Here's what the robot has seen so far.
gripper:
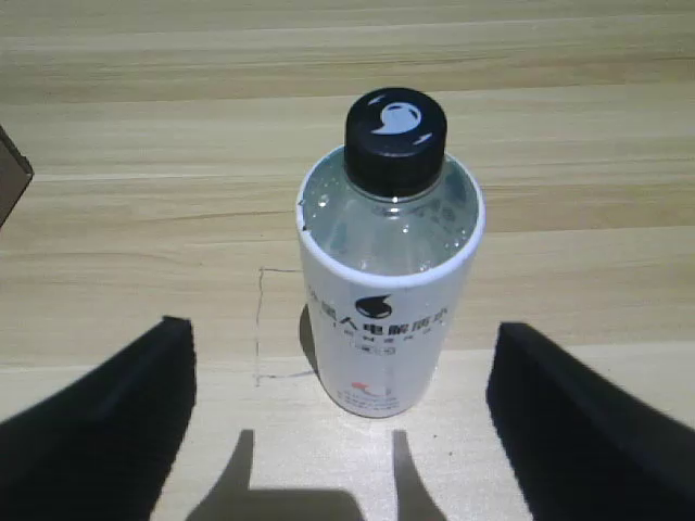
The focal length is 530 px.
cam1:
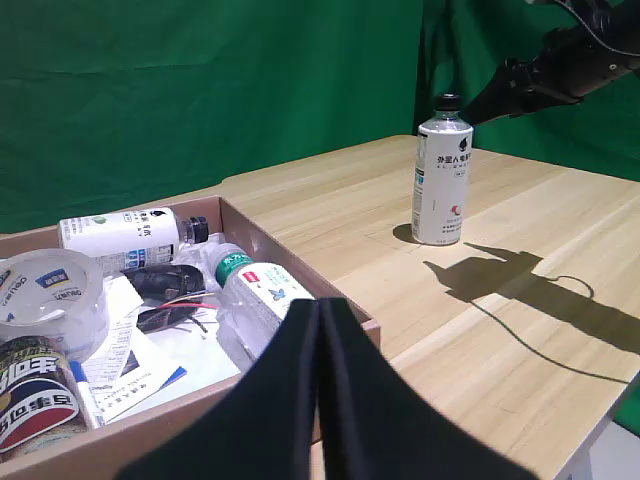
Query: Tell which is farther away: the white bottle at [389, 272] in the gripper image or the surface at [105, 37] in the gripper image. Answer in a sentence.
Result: The surface at [105, 37] in the gripper image lies farther out.
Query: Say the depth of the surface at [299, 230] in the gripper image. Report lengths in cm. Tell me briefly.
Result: Around 17.9 centimetres.
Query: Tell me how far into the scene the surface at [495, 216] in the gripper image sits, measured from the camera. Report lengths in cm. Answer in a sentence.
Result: I'd say 36.4 centimetres.
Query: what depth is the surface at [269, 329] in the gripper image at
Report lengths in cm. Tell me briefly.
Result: Estimated at 32.0 centimetres.
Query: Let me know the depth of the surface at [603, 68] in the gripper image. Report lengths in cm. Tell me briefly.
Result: Roughly 44.6 centimetres from the viewpoint.
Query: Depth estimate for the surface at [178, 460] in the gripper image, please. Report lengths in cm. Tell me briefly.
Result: 28.0 centimetres, roughly.
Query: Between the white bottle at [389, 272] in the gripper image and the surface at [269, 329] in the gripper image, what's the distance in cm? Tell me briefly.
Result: Around 17.0 centimetres, point to point.
